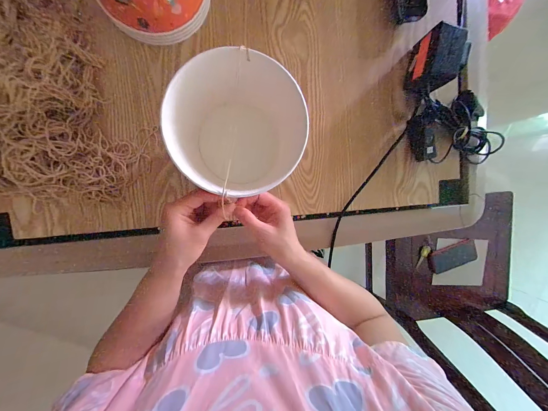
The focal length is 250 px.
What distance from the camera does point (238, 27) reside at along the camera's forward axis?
0.401 m

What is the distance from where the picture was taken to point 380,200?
1.448 ft

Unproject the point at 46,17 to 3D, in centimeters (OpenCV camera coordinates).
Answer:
(-31.6, -26.2, 34.2)

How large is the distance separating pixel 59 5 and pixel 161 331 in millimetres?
485

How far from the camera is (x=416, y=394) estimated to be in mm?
235

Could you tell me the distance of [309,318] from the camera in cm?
32.0

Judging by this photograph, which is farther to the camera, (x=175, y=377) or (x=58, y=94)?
(x=58, y=94)

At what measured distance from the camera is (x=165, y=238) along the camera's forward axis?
28.9 centimetres

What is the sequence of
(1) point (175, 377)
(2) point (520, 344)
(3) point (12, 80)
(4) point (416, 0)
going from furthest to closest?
(2) point (520, 344) > (4) point (416, 0) > (3) point (12, 80) > (1) point (175, 377)

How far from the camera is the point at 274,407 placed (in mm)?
228

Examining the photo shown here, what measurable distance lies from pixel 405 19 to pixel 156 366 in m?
0.636

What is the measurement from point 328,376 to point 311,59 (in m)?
0.455

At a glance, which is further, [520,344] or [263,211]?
[520,344]

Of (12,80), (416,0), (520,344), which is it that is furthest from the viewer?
(520,344)

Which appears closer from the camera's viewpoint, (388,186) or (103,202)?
(103,202)

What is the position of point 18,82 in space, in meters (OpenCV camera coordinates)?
(-0.324, -0.156, 0.312)

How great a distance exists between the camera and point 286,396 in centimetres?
23.8

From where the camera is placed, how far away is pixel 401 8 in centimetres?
42.1

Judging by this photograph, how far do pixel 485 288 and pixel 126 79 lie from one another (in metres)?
1.131

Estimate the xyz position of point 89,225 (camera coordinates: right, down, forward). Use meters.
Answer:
(-0.293, 0.032, 0.391)

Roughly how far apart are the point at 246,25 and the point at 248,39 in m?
0.024

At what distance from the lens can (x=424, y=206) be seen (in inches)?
18.25

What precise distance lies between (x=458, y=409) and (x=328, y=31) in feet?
1.728
